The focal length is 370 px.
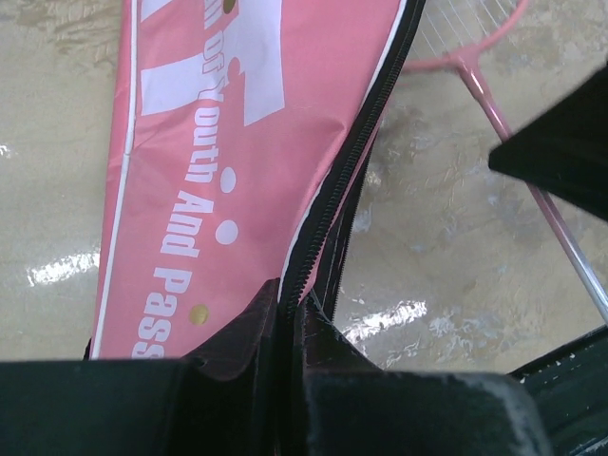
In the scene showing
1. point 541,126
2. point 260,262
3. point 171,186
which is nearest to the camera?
point 260,262

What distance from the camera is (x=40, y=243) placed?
21.9cm

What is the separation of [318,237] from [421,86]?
0.711ft

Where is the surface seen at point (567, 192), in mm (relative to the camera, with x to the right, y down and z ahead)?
(123, -18, 174)

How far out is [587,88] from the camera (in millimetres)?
152

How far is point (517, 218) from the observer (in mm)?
289

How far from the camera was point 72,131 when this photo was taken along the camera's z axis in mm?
232

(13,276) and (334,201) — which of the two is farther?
(13,276)

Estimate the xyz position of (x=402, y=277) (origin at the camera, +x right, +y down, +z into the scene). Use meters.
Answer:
(0.065, 0.033, 0.262)

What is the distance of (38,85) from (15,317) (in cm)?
14.4

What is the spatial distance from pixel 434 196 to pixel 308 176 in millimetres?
167

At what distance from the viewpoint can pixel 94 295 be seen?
0.221m

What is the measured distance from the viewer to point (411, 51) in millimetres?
292

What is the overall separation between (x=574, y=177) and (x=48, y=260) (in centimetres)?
28.6

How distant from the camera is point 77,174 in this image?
0.752 feet

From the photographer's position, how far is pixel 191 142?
0.213 meters

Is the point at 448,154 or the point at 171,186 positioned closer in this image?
the point at 171,186

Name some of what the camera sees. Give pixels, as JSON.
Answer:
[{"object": "pink racket bag", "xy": [218, 143]}]
